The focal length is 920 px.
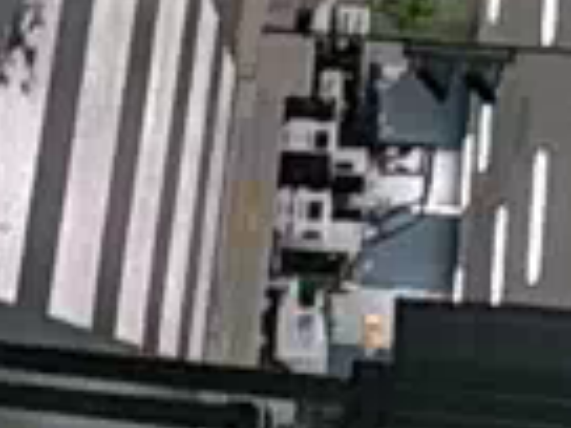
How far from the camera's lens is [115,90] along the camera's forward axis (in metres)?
3.77

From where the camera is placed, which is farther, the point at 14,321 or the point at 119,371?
the point at 14,321

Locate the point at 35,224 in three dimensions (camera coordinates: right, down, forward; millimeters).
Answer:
(-838, 35, 2971)

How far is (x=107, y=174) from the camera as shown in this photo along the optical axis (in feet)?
12.24

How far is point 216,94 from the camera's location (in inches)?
242.14

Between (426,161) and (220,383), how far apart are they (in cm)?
990.7

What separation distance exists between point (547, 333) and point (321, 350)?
8269 mm

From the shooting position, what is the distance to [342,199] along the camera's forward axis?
10234 millimetres

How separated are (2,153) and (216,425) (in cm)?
105.6

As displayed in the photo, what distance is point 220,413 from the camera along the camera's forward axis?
7.381ft

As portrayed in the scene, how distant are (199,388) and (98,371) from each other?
175 millimetres

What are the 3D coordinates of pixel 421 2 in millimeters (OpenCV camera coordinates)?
(1474, -2361, 10556)

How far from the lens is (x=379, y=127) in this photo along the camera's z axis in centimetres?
1019.8

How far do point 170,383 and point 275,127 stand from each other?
6.15 metres

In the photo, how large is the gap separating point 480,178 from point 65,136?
8181mm

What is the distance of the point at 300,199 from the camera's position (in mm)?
9566

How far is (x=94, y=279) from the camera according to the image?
3.69 m

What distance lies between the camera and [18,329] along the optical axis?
2.91m

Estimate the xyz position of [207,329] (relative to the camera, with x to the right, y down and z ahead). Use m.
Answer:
(-0.584, 0.846, 6.619)
